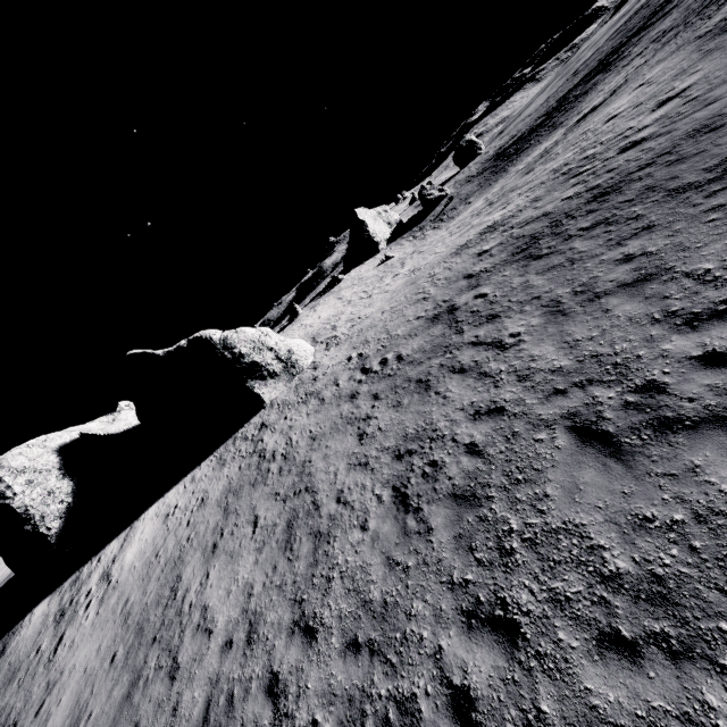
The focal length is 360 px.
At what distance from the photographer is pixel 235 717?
268 inches

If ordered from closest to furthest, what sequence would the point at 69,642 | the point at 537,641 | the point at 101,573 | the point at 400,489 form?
the point at 537,641 → the point at 400,489 → the point at 69,642 → the point at 101,573

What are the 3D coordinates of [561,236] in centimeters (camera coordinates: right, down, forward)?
(648, -414, 1188)

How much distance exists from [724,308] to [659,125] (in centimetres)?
1124

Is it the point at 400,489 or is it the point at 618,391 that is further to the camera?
the point at 400,489

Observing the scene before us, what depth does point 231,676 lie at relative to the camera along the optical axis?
767 centimetres

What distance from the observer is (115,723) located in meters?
9.10

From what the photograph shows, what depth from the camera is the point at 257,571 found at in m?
9.90

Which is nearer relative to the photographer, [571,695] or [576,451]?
[571,695]

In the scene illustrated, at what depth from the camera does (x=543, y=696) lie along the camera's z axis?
3992mm

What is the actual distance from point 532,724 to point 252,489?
12.0 metres

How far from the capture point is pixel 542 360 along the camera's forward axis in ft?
26.4

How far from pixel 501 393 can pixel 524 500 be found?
2.85 metres

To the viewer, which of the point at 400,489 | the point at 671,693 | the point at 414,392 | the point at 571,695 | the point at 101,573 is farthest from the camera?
the point at 101,573

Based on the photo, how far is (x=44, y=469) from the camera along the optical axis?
19.6 metres

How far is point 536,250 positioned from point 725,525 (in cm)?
1046

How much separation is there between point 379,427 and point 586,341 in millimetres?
6011

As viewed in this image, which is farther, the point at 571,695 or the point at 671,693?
the point at 571,695

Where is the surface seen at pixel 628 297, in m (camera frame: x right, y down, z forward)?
(5.50, -1.38, 7.53)

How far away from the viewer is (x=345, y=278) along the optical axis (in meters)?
51.7

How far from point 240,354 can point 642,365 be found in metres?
19.2

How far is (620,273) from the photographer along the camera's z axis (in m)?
8.28

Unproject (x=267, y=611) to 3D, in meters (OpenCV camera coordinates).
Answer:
(-2.22, 5.74, 8.41)
